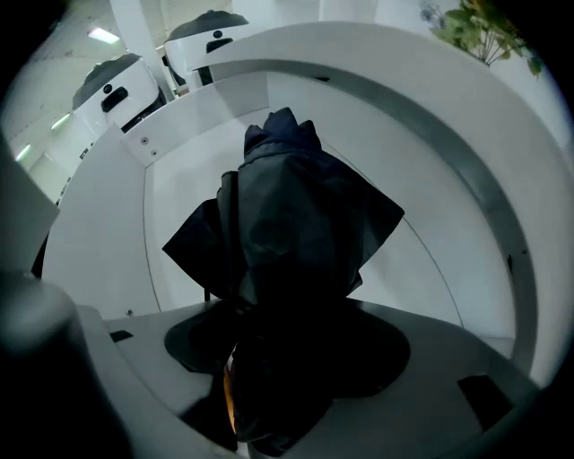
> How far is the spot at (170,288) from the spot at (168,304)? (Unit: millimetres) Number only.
32
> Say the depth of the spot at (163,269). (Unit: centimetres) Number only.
21.4
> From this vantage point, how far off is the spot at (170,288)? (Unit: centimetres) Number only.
19.9
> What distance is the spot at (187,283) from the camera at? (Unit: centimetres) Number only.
20.2
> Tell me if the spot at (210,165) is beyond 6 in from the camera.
yes
